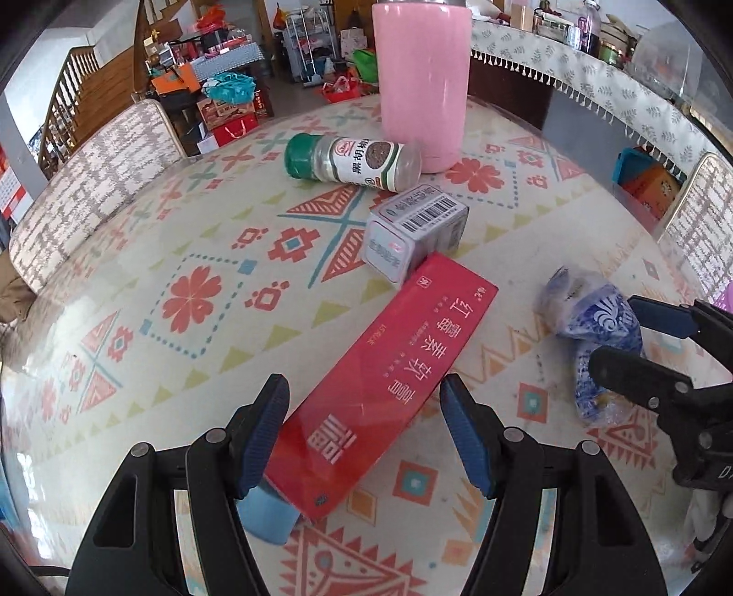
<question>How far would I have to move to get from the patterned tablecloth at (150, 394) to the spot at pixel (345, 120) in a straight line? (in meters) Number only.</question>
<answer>0.337</answer>
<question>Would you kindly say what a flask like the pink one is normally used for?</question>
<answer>It is normally used for holding drinks and keeping them hot or cold.</answer>
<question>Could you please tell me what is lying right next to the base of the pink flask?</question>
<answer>A clear jar with a green cap is lying next to the flask.</answer>
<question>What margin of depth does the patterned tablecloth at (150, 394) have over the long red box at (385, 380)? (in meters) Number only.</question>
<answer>0.029</answer>
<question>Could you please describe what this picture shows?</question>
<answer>A black gripper is over a patterned round table holding several household items, with another gripper at the right and a cluttered room with a staircase behind.</answer>
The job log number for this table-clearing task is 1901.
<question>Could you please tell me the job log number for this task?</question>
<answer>1901</answer>
